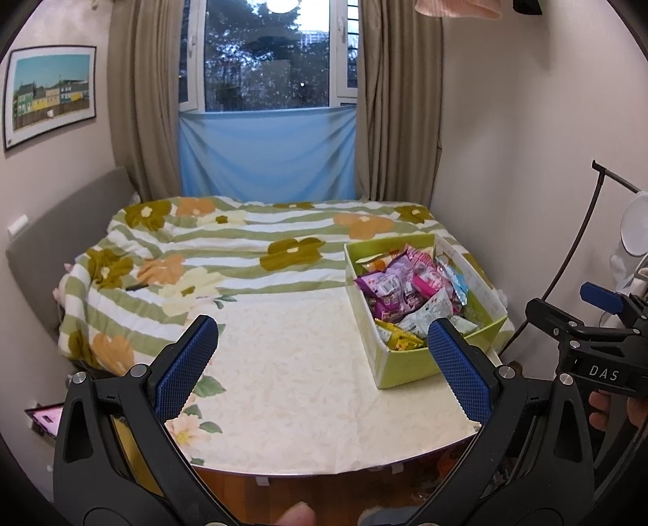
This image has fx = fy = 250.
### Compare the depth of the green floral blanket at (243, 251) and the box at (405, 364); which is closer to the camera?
the box

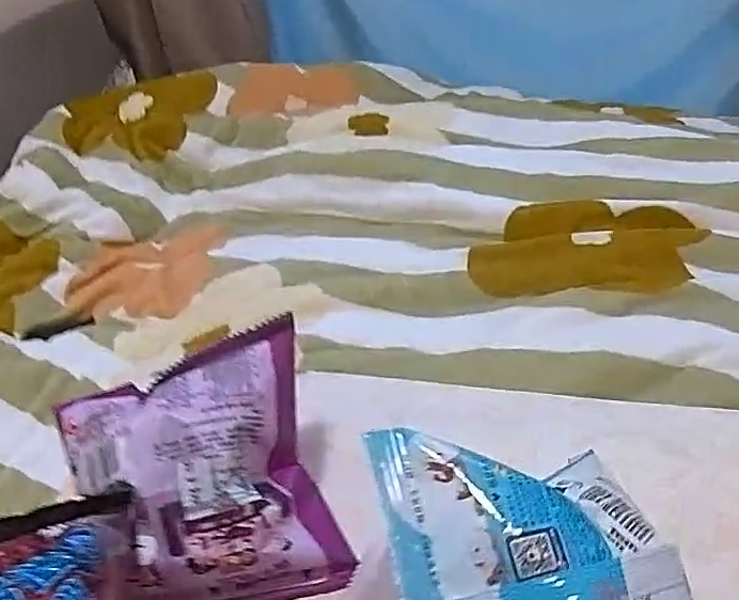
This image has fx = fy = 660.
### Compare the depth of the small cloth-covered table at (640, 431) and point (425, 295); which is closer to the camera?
the small cloth-covered table at (640, 431)

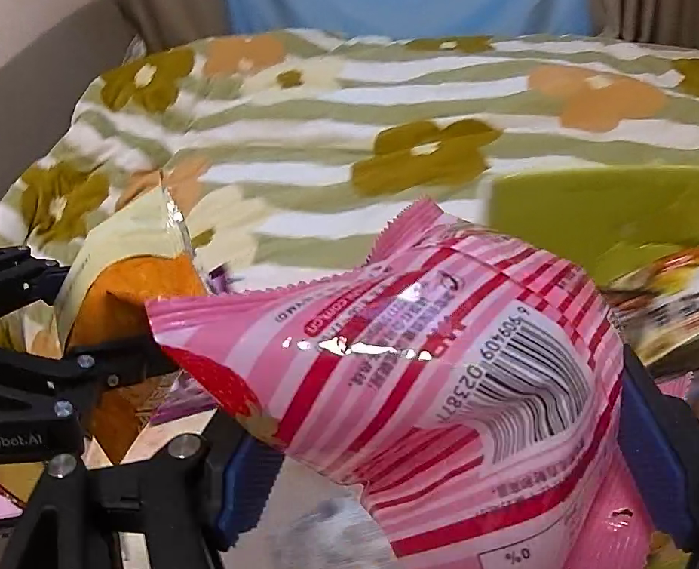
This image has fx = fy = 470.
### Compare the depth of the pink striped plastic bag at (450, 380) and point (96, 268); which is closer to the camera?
the pink striped plastic bag at (450, 380)

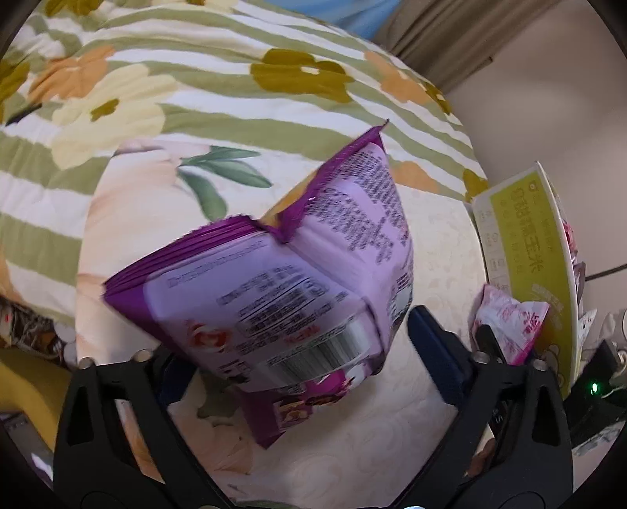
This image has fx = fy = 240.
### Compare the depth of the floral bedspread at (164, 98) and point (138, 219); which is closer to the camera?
point (138, 219)

